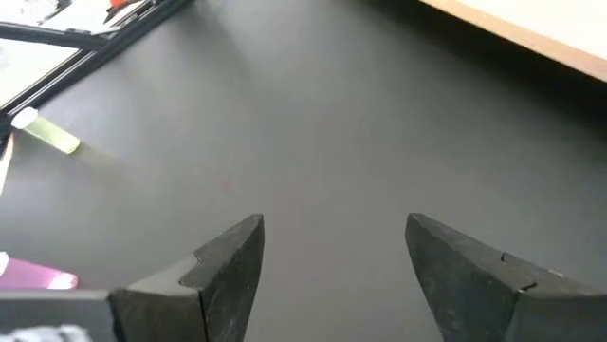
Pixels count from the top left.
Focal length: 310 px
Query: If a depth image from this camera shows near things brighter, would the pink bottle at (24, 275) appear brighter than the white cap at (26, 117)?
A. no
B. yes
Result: B. yes
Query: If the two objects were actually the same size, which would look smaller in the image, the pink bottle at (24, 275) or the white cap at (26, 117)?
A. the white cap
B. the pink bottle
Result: A. the white cap
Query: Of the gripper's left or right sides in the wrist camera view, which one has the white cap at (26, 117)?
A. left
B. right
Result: A. left
